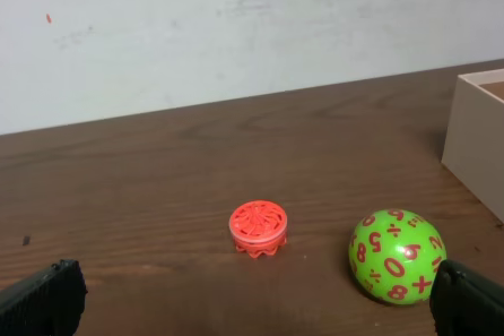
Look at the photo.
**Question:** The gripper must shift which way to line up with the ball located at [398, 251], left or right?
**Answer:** right

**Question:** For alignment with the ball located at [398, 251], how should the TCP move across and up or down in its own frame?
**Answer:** 0.095 metres to the right and 0.089 metres down

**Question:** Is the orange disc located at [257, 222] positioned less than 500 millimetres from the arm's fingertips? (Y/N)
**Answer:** Y

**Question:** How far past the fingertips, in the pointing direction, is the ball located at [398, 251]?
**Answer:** about 0.111 metres

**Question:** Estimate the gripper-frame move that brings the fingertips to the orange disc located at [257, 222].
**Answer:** 0.005 metres to the right, 0.126 metres down and 0.190 metres forward

